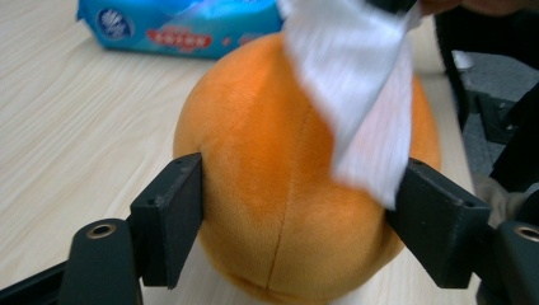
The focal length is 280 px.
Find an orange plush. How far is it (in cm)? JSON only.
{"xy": [298, 238], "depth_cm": 7.6}
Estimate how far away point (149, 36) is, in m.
0.259
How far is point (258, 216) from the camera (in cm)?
7.8
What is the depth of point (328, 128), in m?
0.080
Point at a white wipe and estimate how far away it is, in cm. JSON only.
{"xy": [347, 48], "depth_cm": 9.2}
